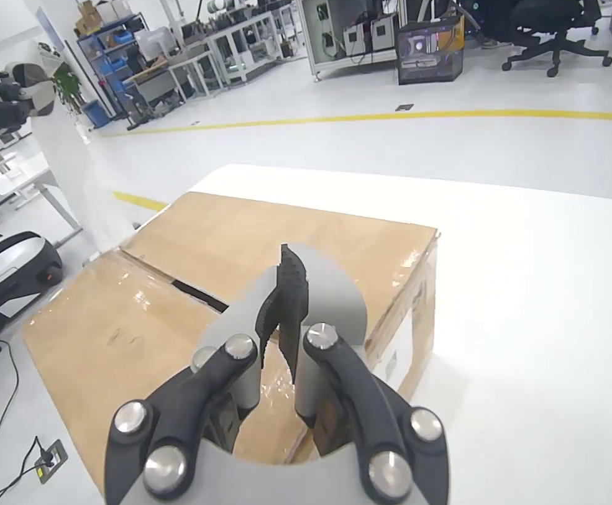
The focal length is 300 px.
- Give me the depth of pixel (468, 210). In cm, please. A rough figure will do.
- Somewhere near 45 centimeters.
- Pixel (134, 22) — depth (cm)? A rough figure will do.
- It's roughly 462 centimeters from the lens.
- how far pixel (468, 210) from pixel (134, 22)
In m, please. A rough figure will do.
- That's roughly 6.34 meters.
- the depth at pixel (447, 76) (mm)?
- Approximately 2436 millimeters.
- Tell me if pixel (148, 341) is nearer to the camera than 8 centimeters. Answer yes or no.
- no
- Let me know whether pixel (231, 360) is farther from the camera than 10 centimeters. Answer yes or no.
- no
